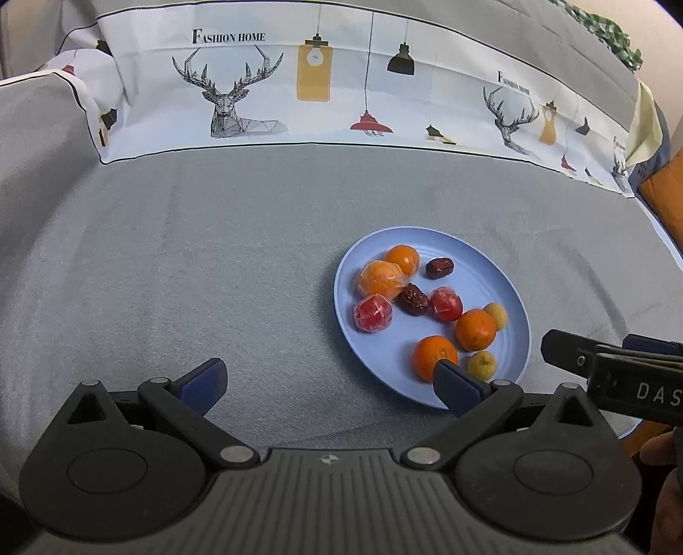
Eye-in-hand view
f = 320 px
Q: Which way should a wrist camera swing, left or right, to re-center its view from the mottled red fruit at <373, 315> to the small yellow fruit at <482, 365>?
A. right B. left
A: A
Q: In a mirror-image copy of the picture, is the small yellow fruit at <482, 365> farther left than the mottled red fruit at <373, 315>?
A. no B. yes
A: B
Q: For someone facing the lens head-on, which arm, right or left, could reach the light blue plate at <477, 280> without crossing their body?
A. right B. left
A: B
